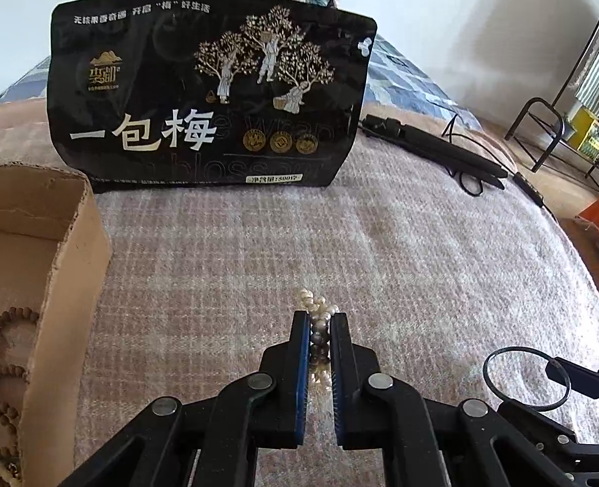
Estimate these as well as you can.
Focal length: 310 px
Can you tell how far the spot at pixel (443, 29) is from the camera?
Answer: 118.7 centimeters.
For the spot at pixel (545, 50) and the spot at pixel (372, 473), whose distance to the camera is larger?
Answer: The spot at pixel (545, 50).
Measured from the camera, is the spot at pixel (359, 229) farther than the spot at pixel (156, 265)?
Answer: Yes.
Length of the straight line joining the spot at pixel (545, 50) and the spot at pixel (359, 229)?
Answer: 215.8 centimeters.
